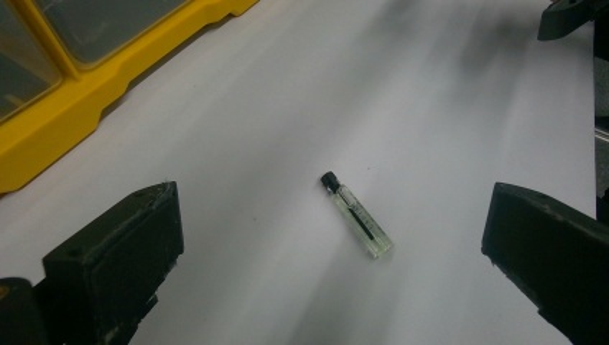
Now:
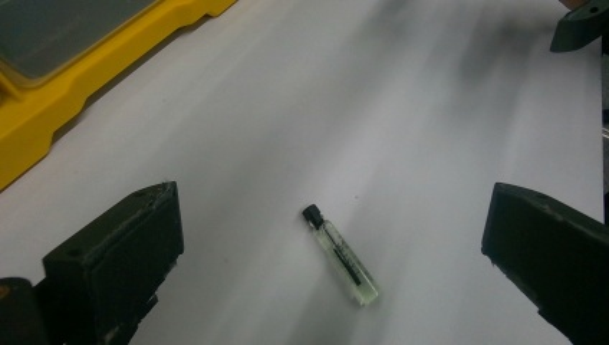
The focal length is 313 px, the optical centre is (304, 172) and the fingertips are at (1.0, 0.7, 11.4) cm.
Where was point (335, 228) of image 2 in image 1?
[350, 192]
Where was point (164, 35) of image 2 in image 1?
[194, 29]
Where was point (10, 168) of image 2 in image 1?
[67, 139]
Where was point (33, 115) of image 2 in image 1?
[88, 92]
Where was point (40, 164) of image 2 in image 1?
[91, 137]
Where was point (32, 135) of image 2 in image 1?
[84, 111]
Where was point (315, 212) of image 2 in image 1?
[332, 177]
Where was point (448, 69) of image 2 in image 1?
[449, 63]
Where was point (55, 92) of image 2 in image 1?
[106, 74]
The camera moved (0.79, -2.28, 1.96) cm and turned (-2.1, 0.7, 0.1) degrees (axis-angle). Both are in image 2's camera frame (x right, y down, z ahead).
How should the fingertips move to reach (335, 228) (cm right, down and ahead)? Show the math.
In image 1: (350, 192)
Lens distortion: small
Corrected for the turn = (350, 192) rotated by (2.1, -0.7, -0.1) degrees = (346, 180)
Parallax in y = 180 - 228 = -48 px
Pixels from centre = 180 - 172 = 8 px
Depth = (focal length * move down - pixels from centre * move ahead) / parallax = (313 * (-2.28) - 8 * 1.96) / (-48) = (-713.64 - 15.68) / (-48) = -729.32 / (-48) = 15.2 cm
Right of the camera = (x - centre x) * depth / focal length = (335 - 304) * 15.2 / 313 = 1.5 cm
Down from the camera = (y - centre y) * depth / focal length = (228 - 172) * 15.2 / 313 = 2.7 cm
From the fingertips = (right, down, depth) - fingertips = (1.5, 2.7, 15.2) - (1.0, 0.7, 11.4) = (0.5, 2.0, 3.8) cm
Between the fingers? no
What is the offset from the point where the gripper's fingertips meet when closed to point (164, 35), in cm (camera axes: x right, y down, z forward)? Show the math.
In image 1: (194, 29)
Lens distortion: small
Corrected for the turn = (194, 29) rotated by (2.1, -0.7, -0.1) degrees = (187, 14)
Parallax in x = 187 - 164 = 23 px
Pixels from centre = 187 - 304 = -117 px
Depth = (focal length * move right - pixels from centre * move ahead) / parallax = (313 * 0.79 - (-117) * 1.96) / 23 = (247.27 - (-229.32)) / 23 = 476.59 / 23 = 20.7 cm
Right of the camera ≈ -9.4 cm
Down from the camera ≈ -9.2 cm
From the fingertips = (right, down, depth) - fingertips = (-9.4, -9.2, 20.7) - (1.0, 0.7, 11.4) = (-10.4, -9.9, 9.3) cm
Between the fingers? no
